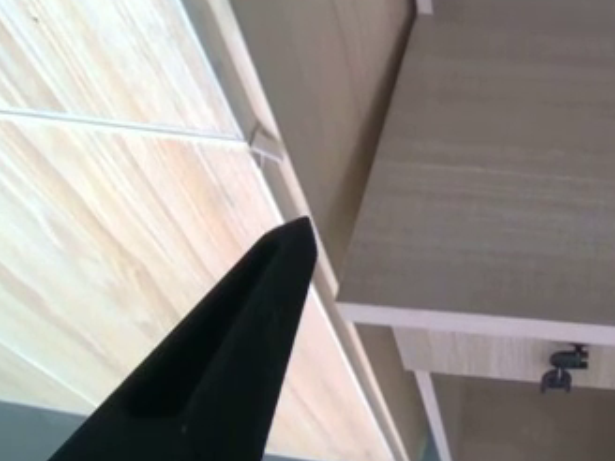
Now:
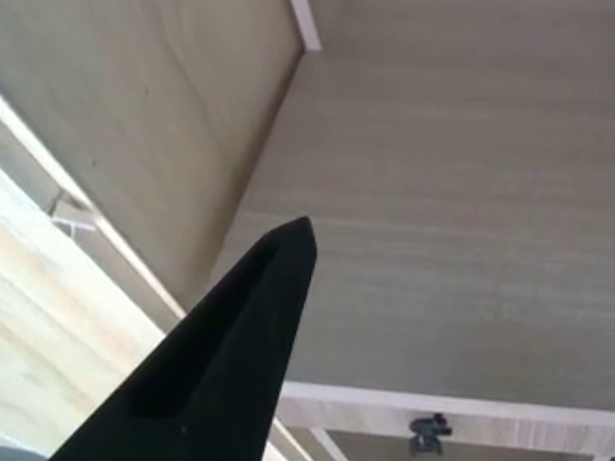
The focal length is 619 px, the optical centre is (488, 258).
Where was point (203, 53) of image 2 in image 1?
[352, 6]
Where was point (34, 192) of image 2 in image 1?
[241, 121]
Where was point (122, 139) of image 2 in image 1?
[300, 80]
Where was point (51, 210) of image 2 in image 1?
[251, 140]
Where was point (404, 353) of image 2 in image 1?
[550, 288]
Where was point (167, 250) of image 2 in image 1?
[320, 192]
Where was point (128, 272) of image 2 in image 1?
[292, 209]
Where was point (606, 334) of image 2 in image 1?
out of view
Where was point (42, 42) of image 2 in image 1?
out of view
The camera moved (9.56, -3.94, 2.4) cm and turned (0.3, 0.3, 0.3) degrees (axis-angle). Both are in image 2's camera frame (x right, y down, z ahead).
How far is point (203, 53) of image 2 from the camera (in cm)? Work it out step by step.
Match in image 1: (352, 6)
Lens distortion: small
Without the rotation = (352, 6) rotated by (-0.3, -0.3, -0.3) degrees = (348, 10)
Disparity in x = 348 − 203 = 145 px
Pixels from centre = 348 − 488 = -140 px
Depth = (focal length × move right − pixels from centre × move ahead) ÷ disparity = (619 × 9.56 − (-140) × 2.4) ÷ 145 = (5917.64 − (-336)) ÷ 145 = 6253.64 ÷ 145 = 43.1 cm
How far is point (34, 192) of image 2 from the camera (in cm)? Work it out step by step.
Match in image 1: (241, 121)
Lens distortion: small
Without the rotation = (241, 121) rotated by (-0.3, -0.3, -0.3) degrees = (237, 125)
Disparity in x = 237 − 34 = 203 px
Pixels from centre = 237 − 488 = -251 px
Depth = (focal length × move right − pixels from centre × move ahead) ÷ disparity = (619 × 9.56 − (-251) × 2.4) ÷ 203 = (5917.64 − (-602.4)) ÷ 203 = 6520.04 ÷ 203 = 32.1 cm
